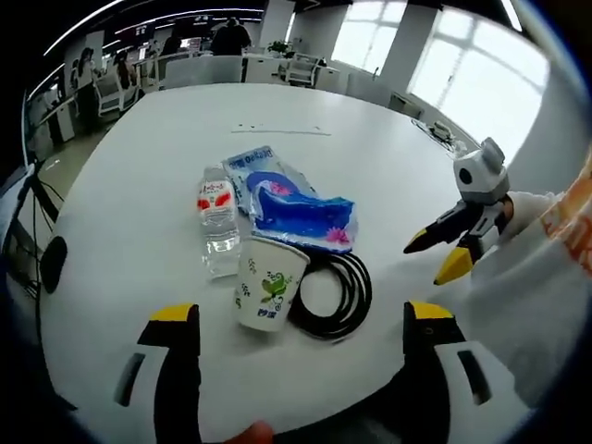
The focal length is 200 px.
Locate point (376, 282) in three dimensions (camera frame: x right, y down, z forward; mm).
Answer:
(110, 91, 261)

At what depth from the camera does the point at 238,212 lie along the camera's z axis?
0.924ft

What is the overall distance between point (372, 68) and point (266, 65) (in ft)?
5.88

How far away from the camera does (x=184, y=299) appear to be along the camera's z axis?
0.608 feet

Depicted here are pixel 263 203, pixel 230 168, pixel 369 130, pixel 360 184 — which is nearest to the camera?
pixel 263 203

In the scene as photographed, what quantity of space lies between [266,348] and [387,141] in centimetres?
72.8

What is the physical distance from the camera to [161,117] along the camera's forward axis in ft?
1.43

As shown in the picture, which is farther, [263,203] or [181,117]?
[181,117]

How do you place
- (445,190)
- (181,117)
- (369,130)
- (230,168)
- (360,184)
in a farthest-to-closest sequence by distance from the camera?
(369,130) → (445,190) → (181,117) → (360,184) → (230,168)

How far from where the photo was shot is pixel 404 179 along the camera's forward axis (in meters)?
0.48

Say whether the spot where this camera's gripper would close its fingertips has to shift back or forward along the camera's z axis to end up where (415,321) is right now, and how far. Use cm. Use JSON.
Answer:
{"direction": "back", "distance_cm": 4.8}

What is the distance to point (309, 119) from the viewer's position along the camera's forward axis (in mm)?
581

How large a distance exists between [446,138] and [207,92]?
1.64 metres

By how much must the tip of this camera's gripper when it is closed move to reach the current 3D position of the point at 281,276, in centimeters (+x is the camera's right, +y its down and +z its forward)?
(-1.5, -0.1, 4.4)

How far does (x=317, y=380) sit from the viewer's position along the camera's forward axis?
0.16 m

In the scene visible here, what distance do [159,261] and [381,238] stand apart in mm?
346

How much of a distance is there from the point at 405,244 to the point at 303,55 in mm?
3399

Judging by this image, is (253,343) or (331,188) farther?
(331,188)

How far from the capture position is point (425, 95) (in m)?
1.84

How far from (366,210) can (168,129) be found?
1.767 ft

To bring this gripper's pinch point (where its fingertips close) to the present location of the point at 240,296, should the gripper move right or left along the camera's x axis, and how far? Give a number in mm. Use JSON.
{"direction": "left", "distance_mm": 53}

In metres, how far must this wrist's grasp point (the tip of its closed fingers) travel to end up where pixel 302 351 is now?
0.11

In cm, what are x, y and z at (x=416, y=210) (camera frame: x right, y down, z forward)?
(27.1, -2.3, 40.5)

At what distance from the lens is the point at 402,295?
0.837 feet

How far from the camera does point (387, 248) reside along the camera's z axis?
1.011 feet

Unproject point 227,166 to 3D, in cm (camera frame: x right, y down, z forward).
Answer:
(-13.2, -9.4, 32.0)
